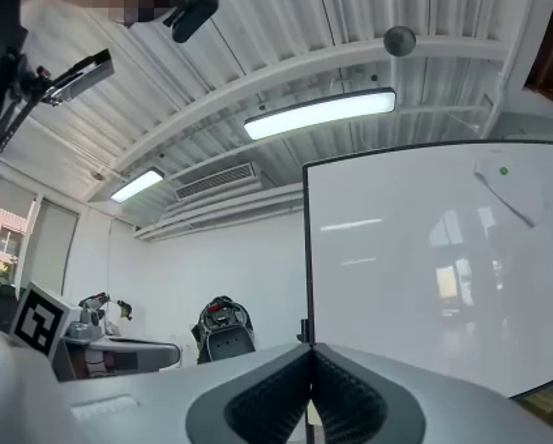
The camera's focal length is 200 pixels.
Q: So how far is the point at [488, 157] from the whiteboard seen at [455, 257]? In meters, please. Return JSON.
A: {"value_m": 0.42}
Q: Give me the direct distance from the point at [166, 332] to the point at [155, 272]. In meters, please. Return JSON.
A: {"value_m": 1.20}
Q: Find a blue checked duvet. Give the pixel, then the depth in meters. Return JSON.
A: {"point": null, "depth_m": null}
